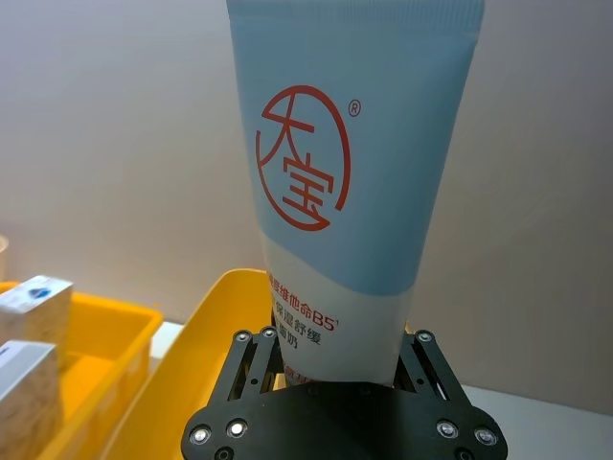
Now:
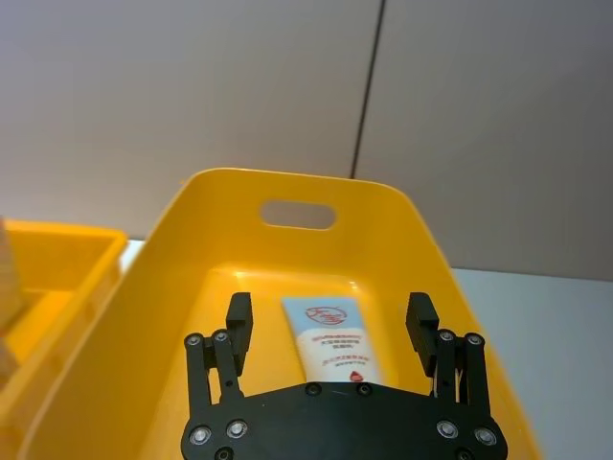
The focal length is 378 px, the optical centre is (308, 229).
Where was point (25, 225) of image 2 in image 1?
[84, 298]
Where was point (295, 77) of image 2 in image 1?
hidden
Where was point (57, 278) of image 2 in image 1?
[96, 345]
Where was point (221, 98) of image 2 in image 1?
[256, 213]
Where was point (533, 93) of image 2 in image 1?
[506, 236]
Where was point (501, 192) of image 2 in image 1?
[482, 313]
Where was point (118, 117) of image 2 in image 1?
[171, 218]
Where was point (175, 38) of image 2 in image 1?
[228, 168]
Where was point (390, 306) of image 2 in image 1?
hidden
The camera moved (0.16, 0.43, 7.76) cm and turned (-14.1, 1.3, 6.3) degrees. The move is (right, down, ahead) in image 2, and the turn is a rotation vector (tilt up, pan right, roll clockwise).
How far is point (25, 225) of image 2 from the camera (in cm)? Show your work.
Same point in image 1: (84, 298)
Lens distortion: small
With the camera's turn undone = (84, 298) rotated by (14.1, -1.3, -6.3) degrees = (81, 229)
Shift in x = 81 - 25 = 56 px
Pixels from centre = 81 - 308 = -227 px
Depth = (focal length * move right - pixels from centre * move ahead) / shift = (378 * 0.16 - (-227) * 7.76) / 56 = (60.48 - (-1761.52)) / 56 = 1822 / 56 = 32.5 cm
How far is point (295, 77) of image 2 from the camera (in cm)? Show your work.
Same point in image 1: hidden, so can't triangulate
Depth ≈ 35.4 cm
